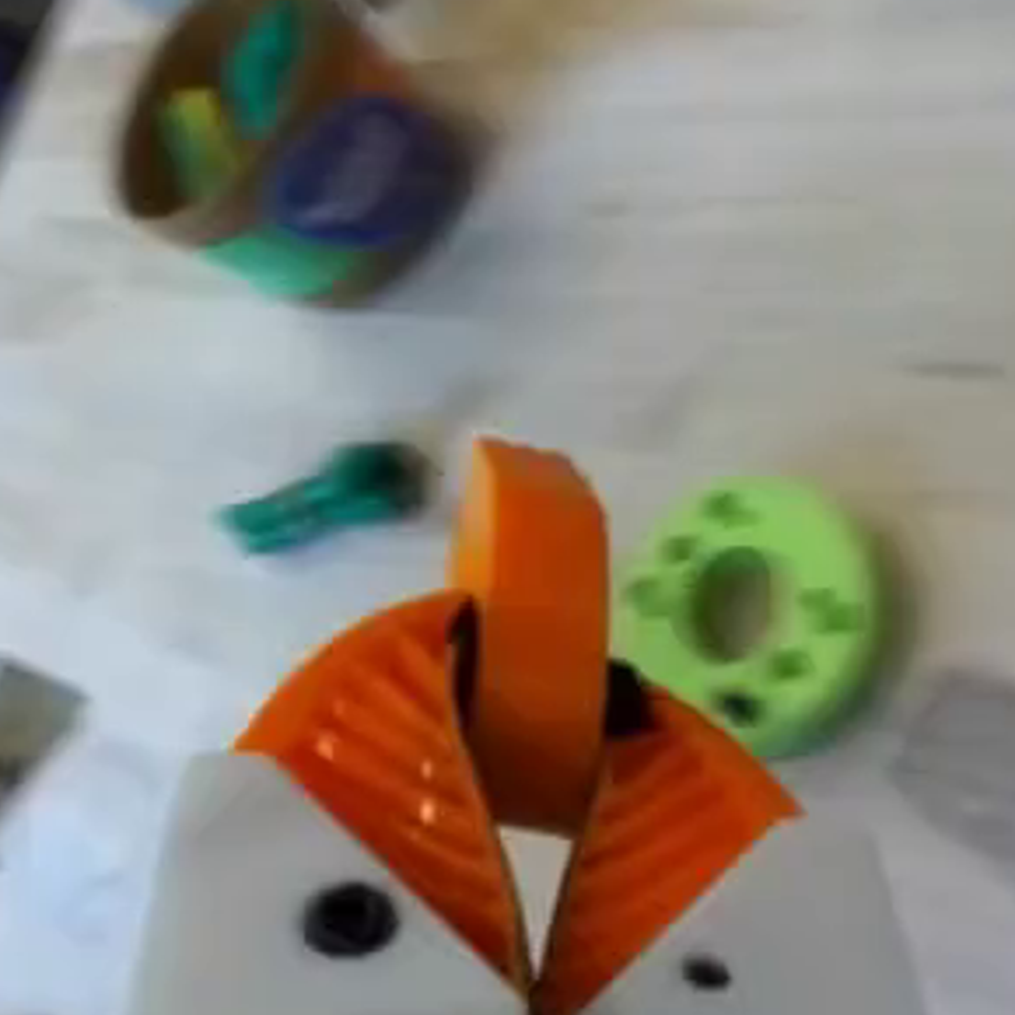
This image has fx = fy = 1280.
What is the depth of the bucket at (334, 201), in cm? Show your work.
Physical span ≈ 11.6 cm
Edge pixels: (188, 247), (383, 51)
Apparent span = √((383 - 188)² + (247 - 51)²) = 276 px
Distance = focal length × physical span / apparent span = 1280 × 11.6 / 276 = 53.8 cm
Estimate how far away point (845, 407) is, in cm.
41.1
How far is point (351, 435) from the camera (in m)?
0.567
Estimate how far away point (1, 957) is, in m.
0.607
